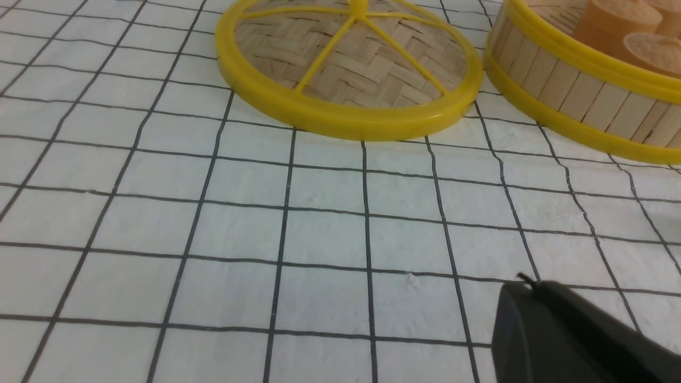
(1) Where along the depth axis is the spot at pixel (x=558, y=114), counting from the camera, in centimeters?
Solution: That's 36 centimeters.
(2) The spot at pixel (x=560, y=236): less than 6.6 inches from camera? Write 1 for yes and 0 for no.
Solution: 0
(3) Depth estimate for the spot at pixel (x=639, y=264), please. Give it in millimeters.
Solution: 284 millimeters or so.
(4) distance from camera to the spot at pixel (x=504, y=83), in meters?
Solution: Looks like 0.39 meters.
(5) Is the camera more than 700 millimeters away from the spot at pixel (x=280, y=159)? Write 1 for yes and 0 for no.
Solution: 0
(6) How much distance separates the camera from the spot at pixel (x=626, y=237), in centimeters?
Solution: 30 centimeters from the camera.
